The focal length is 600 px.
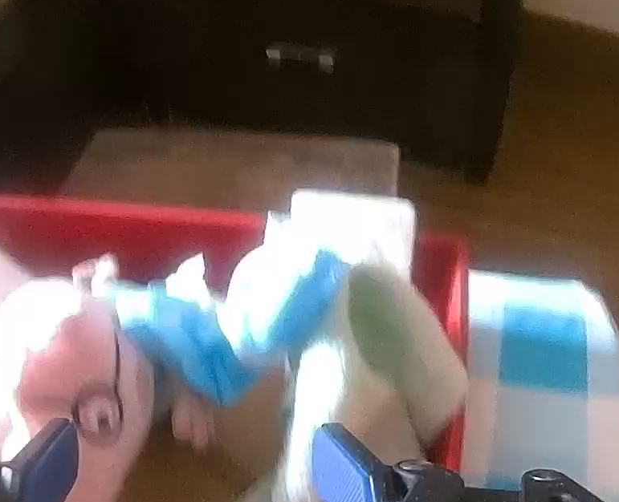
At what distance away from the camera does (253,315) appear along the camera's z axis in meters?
0.210

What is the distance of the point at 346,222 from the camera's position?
11.13 inches

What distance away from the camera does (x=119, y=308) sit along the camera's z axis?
0.709ft

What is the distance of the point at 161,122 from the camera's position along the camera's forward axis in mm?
913

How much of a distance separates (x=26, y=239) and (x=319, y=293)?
221mm

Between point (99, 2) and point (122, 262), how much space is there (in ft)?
1.861

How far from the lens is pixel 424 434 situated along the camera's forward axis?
24.1cm

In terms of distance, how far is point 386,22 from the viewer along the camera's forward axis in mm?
674

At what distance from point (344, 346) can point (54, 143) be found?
64.9cm

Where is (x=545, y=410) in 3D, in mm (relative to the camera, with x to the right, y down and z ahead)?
(132, 83, 302)

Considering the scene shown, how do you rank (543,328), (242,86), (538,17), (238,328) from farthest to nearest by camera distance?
1. (538,17)
2. (242,86)
3. (543,328)
4. (238,328)

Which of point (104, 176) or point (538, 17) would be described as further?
point (538, 17)

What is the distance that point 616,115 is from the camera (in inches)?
37.42

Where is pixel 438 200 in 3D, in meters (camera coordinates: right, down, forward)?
(0.176, -0.070, 0.800)

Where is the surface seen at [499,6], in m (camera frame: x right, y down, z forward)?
(0.223, -0.273, 0.613)

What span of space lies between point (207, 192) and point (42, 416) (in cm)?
29.2

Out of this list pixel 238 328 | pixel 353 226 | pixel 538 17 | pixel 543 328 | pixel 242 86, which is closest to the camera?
pixel 238 328

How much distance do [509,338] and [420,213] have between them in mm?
457

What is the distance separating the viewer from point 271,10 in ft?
2.322

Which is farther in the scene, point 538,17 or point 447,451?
point 538,17

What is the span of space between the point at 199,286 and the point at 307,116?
0.633 meters

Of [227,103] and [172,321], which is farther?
[227,103]

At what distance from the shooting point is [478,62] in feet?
2.220
